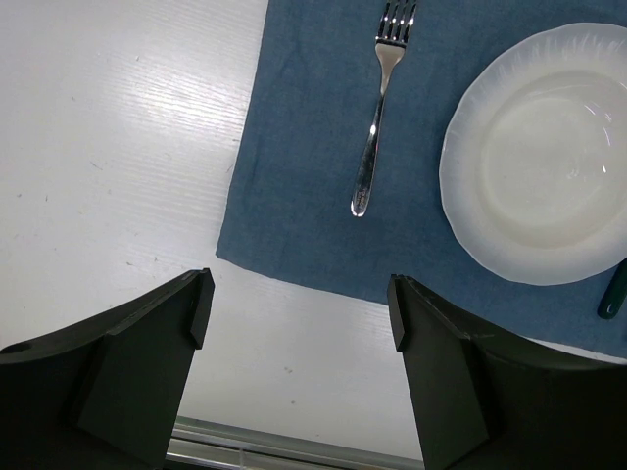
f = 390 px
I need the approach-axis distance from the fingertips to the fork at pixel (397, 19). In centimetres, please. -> Approximately 25.1 cm.
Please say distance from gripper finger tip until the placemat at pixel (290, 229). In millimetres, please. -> Approximately 204 mm.
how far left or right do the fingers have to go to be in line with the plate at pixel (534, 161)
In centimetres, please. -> Right: 20.0 cm.
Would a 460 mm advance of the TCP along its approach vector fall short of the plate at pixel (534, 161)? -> No.
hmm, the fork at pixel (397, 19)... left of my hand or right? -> Right.
